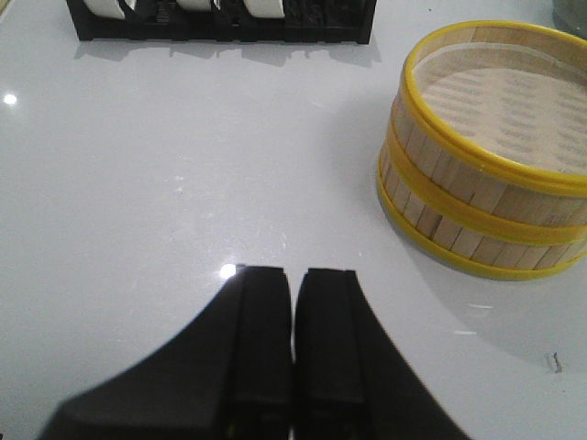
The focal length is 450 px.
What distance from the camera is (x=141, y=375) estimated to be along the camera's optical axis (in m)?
0.072

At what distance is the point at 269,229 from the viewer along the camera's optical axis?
16.83 inches

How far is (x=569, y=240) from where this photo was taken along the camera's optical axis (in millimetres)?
364

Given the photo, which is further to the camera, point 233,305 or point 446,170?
point 446,170

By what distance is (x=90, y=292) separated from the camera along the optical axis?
0.375 m

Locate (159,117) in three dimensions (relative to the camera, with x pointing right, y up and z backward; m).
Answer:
(-0.157, 0.095, -0.524)

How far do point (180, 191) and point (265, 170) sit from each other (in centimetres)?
9.1

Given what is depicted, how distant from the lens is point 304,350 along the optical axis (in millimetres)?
86

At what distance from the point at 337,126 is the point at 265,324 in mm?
455

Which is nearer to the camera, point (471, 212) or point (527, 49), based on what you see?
point (471, 212)

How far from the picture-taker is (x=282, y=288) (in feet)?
0.346

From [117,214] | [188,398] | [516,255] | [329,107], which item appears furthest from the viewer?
[329,107]

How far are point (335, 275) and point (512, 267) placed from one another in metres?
0.332

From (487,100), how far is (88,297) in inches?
15.45

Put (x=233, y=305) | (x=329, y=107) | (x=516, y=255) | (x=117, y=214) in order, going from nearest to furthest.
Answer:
(x=233, y=305) < (x=516, y=255) < (x=117, y=214) < (x=329, y=107)

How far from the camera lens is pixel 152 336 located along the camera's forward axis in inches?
13.92

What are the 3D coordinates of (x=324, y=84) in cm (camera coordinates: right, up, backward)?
(3.9, 14.9, -58.3)

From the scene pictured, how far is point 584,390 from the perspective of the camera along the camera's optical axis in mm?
343

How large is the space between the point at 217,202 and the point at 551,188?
287 millimetres

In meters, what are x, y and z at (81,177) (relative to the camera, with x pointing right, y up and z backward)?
(-0.215, 0.022, -0.458)

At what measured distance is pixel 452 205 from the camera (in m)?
0.367

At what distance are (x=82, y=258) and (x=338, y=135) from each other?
29.6 centimetres

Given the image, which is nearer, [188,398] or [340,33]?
[188,398]
